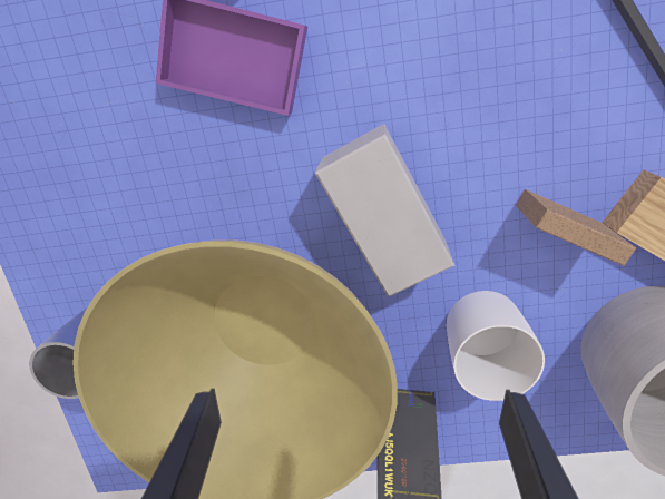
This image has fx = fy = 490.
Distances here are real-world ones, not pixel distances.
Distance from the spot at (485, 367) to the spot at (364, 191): 16.5 centimetres
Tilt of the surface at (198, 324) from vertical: 43 degrees
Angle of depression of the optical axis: 67 degrees
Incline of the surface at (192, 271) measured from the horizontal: 52 degrees
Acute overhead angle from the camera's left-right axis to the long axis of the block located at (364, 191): 60 degrees
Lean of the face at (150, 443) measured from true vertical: 27 degrees
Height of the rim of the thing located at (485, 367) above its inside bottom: 4.7 centimetres
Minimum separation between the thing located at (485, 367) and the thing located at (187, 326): 4.7 centimetres
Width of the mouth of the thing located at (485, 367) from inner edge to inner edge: 5.4 centimetres
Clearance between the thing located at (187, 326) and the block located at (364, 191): 2.0 centimetres
